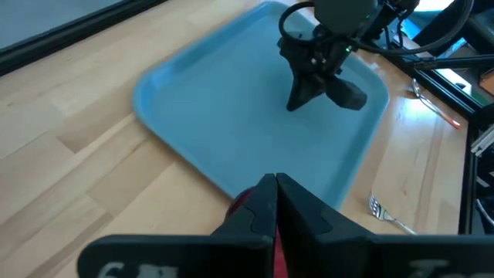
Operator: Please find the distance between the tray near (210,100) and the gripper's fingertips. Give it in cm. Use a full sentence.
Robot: Distance from the claw tips to the tray near (210,100) is estimated at 32cm.
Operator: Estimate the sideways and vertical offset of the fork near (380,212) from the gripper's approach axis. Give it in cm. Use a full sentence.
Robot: In the gripper frame, pointing the fingers straight at the fork near (380,212) calls for a shift of 21cm right and 20cm down.
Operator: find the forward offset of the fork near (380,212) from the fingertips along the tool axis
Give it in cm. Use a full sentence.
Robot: To be level with the fork near (380,212), the gripper must still advance 26cm.
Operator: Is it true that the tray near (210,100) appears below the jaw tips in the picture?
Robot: No.
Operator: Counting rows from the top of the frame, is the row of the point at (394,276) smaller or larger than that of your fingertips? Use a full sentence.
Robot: The row number is larger for the point at (394,276).
